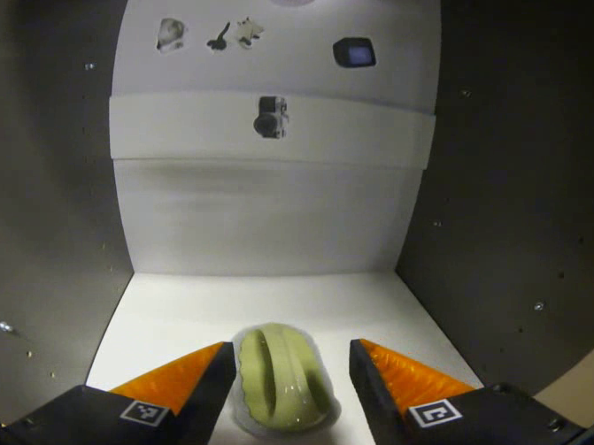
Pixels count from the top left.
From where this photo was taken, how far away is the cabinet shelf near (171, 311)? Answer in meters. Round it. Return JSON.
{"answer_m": 0.28}
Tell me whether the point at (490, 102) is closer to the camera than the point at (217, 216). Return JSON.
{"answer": true}
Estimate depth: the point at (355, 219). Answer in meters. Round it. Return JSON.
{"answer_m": 0.36}
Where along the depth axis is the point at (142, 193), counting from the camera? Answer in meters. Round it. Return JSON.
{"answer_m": 0.29}
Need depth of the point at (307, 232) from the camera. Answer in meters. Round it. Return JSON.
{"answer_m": 0.35}
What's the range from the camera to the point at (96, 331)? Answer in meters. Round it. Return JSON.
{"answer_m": 0.21}
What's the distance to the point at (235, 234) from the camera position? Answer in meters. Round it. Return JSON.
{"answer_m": 0.34}
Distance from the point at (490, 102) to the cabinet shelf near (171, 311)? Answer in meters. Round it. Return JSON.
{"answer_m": 0.41}
